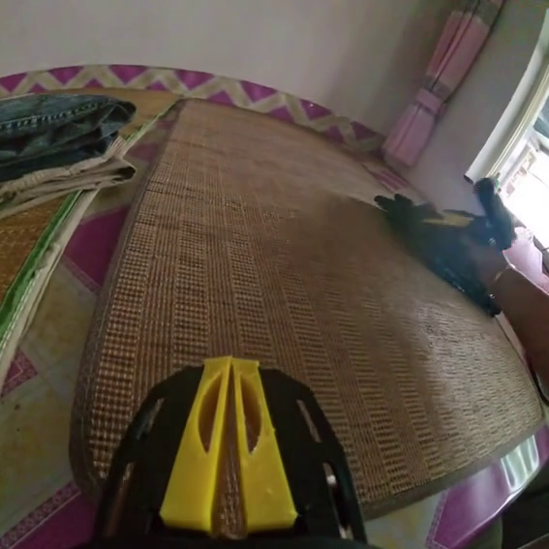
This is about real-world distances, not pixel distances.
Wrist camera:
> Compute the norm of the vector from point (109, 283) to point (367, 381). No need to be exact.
364 millimetres.
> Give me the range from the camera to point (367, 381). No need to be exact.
348 millimetres.
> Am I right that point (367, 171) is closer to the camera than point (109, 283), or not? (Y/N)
N.
